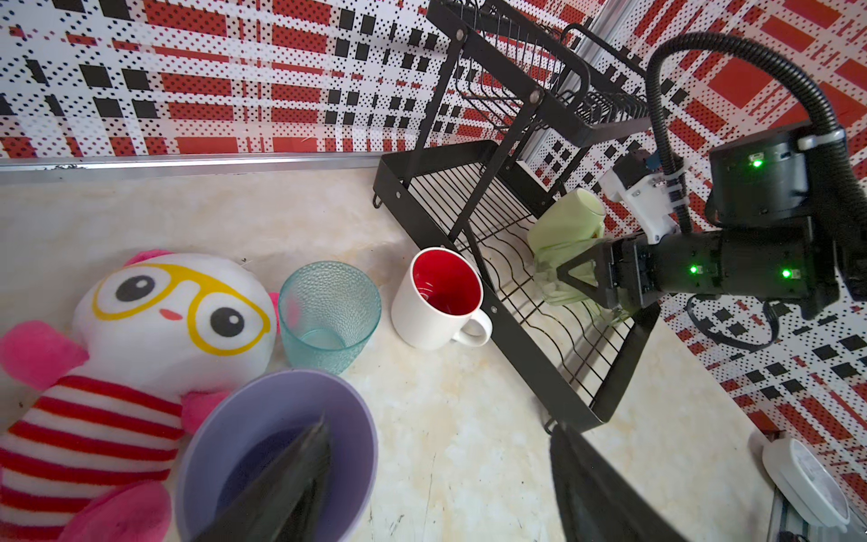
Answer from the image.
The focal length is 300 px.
Find the distance between the white red-lined mug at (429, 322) and the camera. [centimetres] Number only.
Answer: 31
How far must I translate sideways so my jaws align with the white red-lined mug, in centimetres? Number only. Positive means right.
Answer: -1
